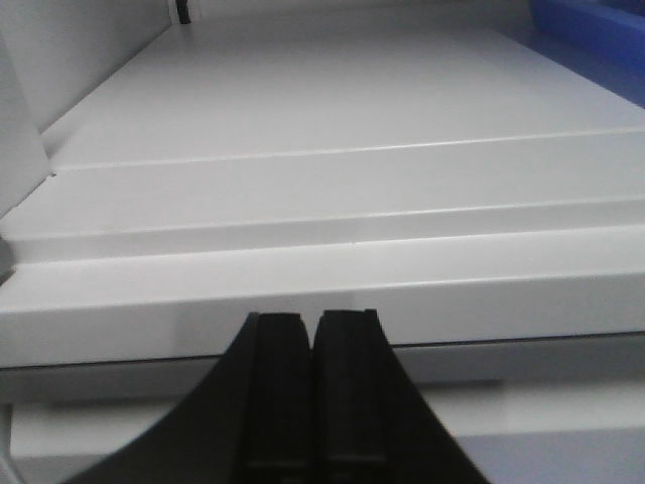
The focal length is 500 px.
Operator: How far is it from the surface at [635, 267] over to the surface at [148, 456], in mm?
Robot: 149 mm.
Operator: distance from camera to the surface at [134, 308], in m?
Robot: 0.157 m.
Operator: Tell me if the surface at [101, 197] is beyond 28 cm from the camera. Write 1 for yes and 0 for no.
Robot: 0
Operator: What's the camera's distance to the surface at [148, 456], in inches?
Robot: 2.7 in.
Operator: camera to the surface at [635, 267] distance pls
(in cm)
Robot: 15.3 cm.
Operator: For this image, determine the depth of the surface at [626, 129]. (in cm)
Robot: 21.7 cm.
